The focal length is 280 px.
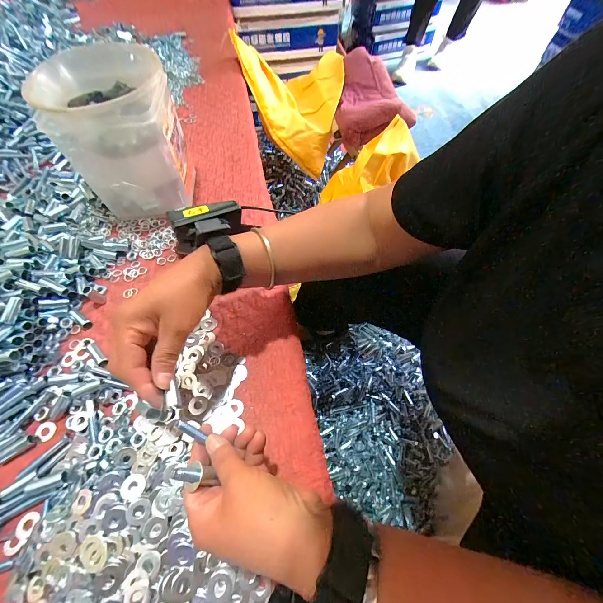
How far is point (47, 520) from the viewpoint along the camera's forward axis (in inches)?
11.12

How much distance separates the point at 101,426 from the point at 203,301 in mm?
216

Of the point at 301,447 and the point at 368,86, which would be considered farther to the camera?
the point at 368,86

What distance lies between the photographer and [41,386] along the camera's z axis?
1.139 feet

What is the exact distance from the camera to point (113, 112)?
0.353m

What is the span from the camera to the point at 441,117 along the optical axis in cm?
145.4

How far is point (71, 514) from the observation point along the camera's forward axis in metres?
0.279

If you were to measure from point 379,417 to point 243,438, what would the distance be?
0.516 metres

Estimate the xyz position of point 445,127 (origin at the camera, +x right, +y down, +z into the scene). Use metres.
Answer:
(0.753, -0.906, 1.468)

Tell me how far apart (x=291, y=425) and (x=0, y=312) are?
15.30 inches

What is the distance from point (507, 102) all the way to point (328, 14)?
52.93 inches

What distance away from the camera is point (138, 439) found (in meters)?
0.321

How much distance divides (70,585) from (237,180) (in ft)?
1.871

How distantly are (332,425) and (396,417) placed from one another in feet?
0.514

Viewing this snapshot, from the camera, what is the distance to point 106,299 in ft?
1.375

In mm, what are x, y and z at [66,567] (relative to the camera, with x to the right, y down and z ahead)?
(-214, 242, 256)

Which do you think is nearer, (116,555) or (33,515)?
(116,555)

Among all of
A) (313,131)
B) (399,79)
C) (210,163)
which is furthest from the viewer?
(399,79)

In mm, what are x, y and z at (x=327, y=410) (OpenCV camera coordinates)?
(64, 266, 689)

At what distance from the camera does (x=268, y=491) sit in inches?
7.72

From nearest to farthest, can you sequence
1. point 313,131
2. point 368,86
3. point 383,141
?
point 383,141 → point 313,131 → point 368,86

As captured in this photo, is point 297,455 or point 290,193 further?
point 290,193

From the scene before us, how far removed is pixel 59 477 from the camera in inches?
11.74
